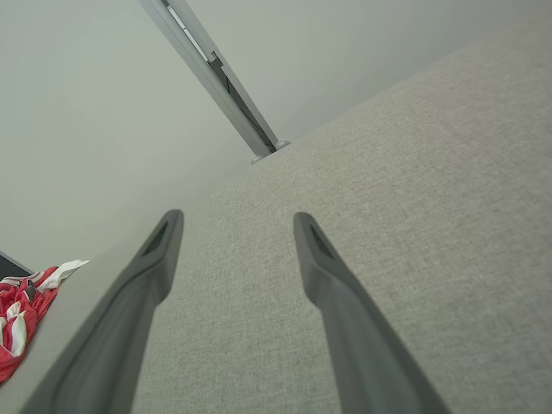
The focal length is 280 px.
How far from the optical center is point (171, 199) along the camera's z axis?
0.799 meters

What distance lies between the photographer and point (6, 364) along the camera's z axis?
1.172 feet

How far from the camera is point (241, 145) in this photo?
0.712 metres

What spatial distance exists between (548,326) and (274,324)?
14.2 centimetres

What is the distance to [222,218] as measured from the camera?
345 millimetres

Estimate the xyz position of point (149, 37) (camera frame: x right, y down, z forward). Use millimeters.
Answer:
(-263, -357, 553)

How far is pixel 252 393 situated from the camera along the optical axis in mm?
175

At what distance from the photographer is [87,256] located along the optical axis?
93.6 cm

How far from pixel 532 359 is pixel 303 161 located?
25.8 centimetres

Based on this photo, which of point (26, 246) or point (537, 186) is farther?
point (26, 246)

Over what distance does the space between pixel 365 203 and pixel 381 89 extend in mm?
504

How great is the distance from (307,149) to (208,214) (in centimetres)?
15.5

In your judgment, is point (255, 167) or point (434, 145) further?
point (255, 167)

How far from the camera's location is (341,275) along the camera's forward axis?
79mm

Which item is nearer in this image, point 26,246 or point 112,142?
point 112,142

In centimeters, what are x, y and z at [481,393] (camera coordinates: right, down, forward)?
(8.8, 8.0, 12.7)

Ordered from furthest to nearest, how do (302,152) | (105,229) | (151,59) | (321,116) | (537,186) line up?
(105,229) → (321,116) → (151,59) → (302,152) → (537,186)

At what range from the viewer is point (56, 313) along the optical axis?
0.433 metres

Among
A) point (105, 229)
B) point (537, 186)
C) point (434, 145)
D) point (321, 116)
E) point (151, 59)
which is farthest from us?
point (105, 229)

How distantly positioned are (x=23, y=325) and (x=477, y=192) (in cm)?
61.6

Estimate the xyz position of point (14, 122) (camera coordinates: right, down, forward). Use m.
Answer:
(-0.680, -0.222, 0.638)

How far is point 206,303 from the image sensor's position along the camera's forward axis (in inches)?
9.73

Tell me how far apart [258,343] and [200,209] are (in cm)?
25.1
